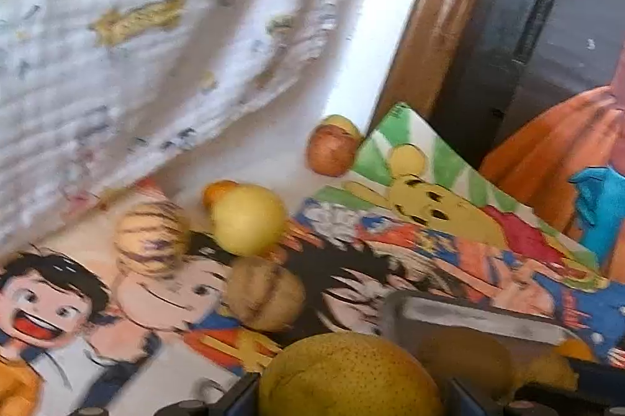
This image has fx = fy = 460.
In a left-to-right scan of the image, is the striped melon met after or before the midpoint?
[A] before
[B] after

A

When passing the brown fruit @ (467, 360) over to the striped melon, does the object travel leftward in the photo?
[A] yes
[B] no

A

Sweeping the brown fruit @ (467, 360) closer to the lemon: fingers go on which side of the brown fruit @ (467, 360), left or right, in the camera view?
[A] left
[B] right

B

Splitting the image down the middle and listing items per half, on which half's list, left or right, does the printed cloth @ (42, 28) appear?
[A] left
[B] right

A

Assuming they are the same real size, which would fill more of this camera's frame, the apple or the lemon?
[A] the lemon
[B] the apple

A

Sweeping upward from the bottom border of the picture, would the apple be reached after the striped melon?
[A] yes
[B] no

A

